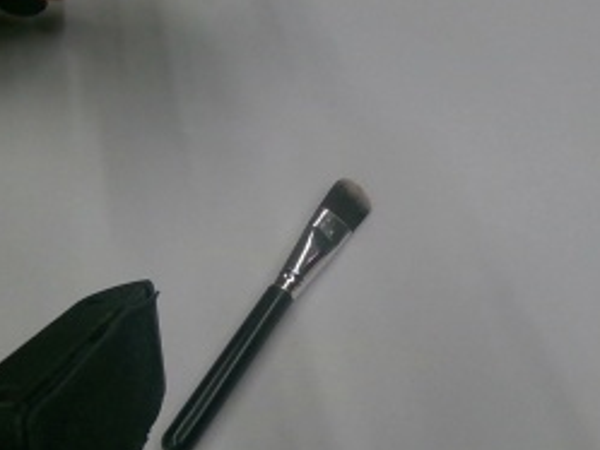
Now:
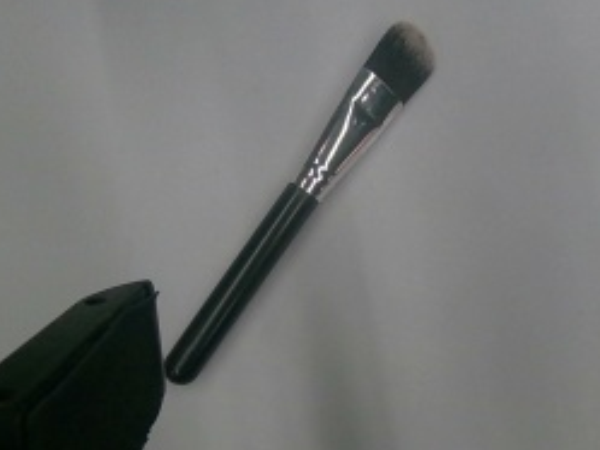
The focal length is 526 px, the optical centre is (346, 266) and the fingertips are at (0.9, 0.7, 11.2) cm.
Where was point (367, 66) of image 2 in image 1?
[322, 205]
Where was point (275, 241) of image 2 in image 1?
[260, 326]
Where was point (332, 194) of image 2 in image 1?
[304, 294]
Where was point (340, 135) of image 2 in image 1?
[306, 248]
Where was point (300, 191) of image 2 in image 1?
[277, 289]
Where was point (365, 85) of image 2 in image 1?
[321, 216]
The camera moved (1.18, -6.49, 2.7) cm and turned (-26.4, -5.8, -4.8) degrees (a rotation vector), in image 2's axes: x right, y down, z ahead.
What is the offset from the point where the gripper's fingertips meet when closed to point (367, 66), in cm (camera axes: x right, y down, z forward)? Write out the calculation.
Same point in image 1: (322, 205)
Lens distortion: small
Without the rotation = (322, 205) rotated by (26.4, 5.8, 4.8) degrees = (395, -76)
Disparity in y = -76 - 66 = -142 px
Pixels from centre = -76 - 266 = -342 px
Depth = (focal length * move down - pixels from centre * move ahead) / disparity = (526 * (-6.49) - (-342) * 2.7) / (-142) = (-3413.74 - (-923.4)) / (-142) = -2490.34 / (-142) = 17.5 cm
Right of the camera = (x - centre x) * depth / focal length = (367 - 346) * 17.5 / 526 = 0.7 cm
Down from the camera = (y - centre y) * depth / focal length = (66 - 266) * 17.5 / 526 = -6.7 cm
From the fingertips = (right, down, depth) - fingertips = (0.7, -6.7, 17.5) - (0.9, 0.7, 11.2) = (-0.2, -7.4, 6.3) cm
Is that point where the fingertips would close? no
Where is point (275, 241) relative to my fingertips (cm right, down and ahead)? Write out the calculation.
Same point in image 1: (260, 326)
Lens distortion: small
Without the rotation = (260, 326) rotated by (26.4, 5.8, 4.8) degrees = (317, 71)
Disparity in y = 71 - 241 = -170 px
Pixels from centre = 71 - 266 = -195 px
Depth = (focal length * move down - pixels from centre * move ahead) / disparity = (526 * (-6.49) - (-195) * 2.7) / (-170) = (-3413.74 - (-526.5)) / (-170) = -2887.24 / (-170) = 17.0 cm
Right of the camera = (x - centre x) * depth / focal length = (275 - 346) * 17.0 / 526 = -2.3 cm
Down from the camera = (y - centre y) * depth / focal length = (241 - 266) * 17.0 / 526 = -0.8 cm
From the fingertips = (right, down, depth) - fingertips = (-2.3, -0.8, 17.0) - (0.9, 0.7, 11.2) = (-3.2, -1.5, 5.8) cm
Is that point where the fingertips would close? no
